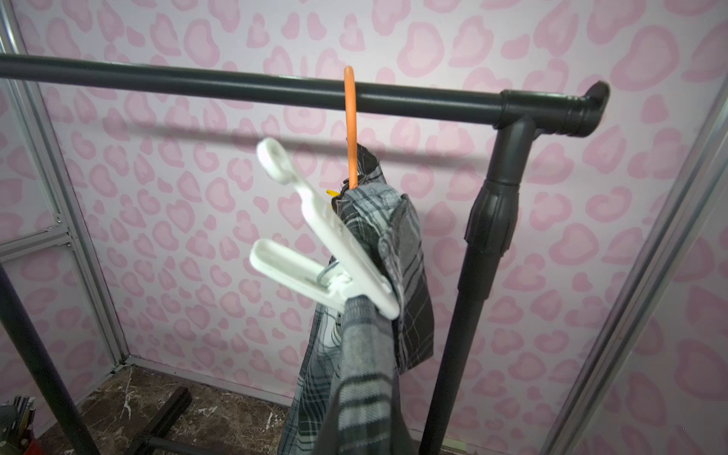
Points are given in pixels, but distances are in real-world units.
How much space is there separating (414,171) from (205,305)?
2.001ft

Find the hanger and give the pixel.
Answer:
[350, 129]

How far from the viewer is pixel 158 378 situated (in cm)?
71.2

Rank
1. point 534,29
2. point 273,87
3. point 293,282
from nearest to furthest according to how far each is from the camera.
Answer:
1. point 293,282
2. point 273,87
3. point 534,29

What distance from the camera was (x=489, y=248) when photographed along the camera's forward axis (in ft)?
0.619

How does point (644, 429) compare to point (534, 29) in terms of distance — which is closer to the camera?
point (534, 29)

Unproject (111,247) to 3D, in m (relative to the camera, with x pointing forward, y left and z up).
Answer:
(0.653, 0.642, -0.045)

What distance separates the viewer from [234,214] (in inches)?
22.01

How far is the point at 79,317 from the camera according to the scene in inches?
26.63

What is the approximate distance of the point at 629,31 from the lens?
338mm

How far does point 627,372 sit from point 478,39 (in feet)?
1.914

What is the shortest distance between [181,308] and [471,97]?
80.4 cm

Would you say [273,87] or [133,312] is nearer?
[273,87]

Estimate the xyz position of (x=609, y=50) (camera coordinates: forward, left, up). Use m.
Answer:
(0.348, -0.341, 0.228)

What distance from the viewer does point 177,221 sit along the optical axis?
0.592 metres

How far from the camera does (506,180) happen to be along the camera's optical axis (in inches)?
6.95

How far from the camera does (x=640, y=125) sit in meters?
0.365

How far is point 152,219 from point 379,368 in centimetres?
73.0
